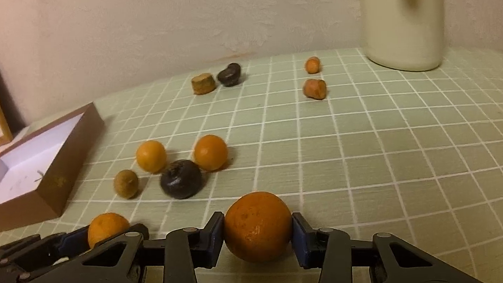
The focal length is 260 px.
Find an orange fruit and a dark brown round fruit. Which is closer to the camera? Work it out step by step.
Orange fruit: at (258, 223), depth ≈ 11.9 cm
Dark brown round fruit: at (181, 179), depth ≈ 21.5 cm
Depths: 11.9 < 21.5
Closer: orange fruit
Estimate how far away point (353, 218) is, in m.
0.171
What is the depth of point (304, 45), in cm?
44.6
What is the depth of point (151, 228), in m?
0.203
